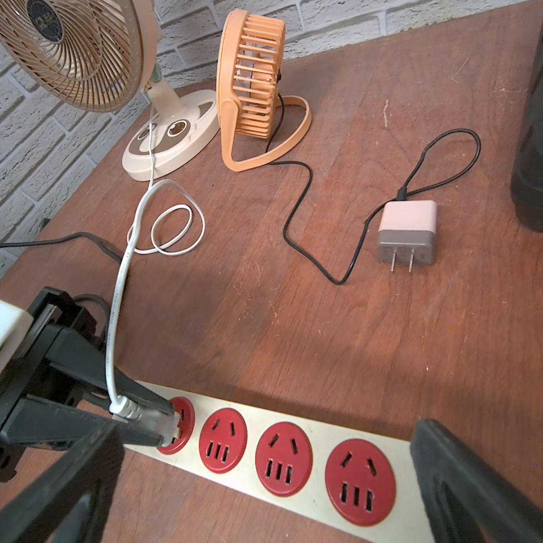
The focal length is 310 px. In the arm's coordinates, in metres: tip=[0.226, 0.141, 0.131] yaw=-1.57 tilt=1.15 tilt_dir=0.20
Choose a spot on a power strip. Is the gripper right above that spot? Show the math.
Power strip: pixel (402, 526)
Spot straight below the gripper: (343, 472)
Error right in the picture ≈ 0.024 m
Error up in the picture ≈ -0.021 m
Picture right, in the arm's axes = (cos(yaw), sin(yaw)) = (cos(-1.57), sin(-1.57)) = (0.001, -1.000)
Picture up, in the arm's axes = (-sin(yaw), cos(yaw)) = (1.000, 0.001)
Move = error right × picture right + error up × picture up = 0.024 × (0.001, -1.000) + (-0.021) × (1.000, 0.001) = (-0.021, -0.024) m
Goal = tip + move = (0.226, 0.141) + (-0.021, -0.024) = (0.205, 0.117) m
Distance to move = √((-0.021)² + (-0.024)²) = 0.032 m
Lined up (within 0.02 m)? 0.032 ≥ 0.02, so no
